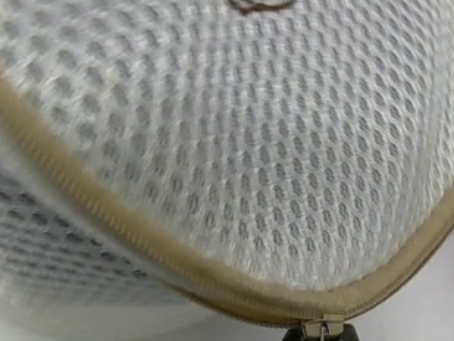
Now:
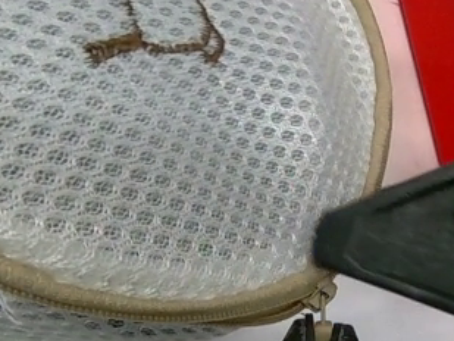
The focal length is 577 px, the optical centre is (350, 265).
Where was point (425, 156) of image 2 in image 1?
out of view
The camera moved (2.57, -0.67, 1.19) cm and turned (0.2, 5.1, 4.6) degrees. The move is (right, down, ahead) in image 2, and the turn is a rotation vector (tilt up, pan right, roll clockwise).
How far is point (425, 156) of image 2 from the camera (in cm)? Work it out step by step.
In image 1: out of view, so can't triangulate
Estimated depth ≈ 41.8 cm
